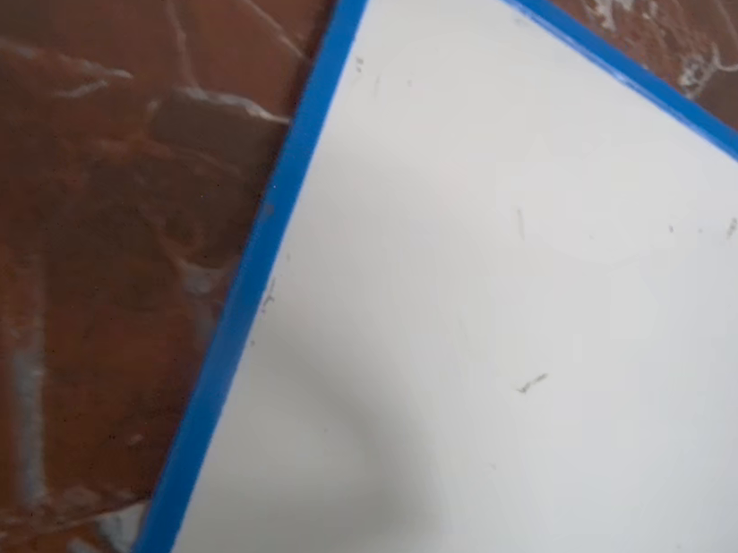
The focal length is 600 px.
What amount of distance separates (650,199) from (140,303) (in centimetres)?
12.8

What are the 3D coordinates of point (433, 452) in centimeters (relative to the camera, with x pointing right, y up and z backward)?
(1.2, -3.4, -12.4)

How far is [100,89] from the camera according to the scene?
0.098m

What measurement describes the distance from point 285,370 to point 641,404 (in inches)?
3.50

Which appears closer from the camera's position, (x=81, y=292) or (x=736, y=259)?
(x=81, y=292)

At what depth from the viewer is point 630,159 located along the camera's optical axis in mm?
161

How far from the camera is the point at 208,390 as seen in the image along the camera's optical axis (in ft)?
0.338

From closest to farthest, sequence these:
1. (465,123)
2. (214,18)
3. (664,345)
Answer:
(214,18) → (465,123) → (664,345)

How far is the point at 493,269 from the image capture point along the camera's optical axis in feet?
0.442

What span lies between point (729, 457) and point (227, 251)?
0.447 feet

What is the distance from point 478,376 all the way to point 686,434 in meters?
0.062

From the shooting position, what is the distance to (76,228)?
94mm

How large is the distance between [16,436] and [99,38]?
0.063m

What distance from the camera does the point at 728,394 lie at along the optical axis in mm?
166

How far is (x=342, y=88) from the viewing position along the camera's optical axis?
121 mm

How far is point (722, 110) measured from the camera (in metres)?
0.197

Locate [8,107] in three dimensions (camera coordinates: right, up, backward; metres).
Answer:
(-0.058, 0.025, -0.090)

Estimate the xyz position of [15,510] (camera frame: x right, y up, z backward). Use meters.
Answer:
(-0.055, -0.034, -0.087)

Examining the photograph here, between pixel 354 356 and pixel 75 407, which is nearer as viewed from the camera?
pixel 75 407

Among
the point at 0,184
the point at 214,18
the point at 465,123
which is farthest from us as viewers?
the point at 465,123

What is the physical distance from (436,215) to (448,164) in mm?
11

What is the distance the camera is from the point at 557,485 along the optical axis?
0.137 metres
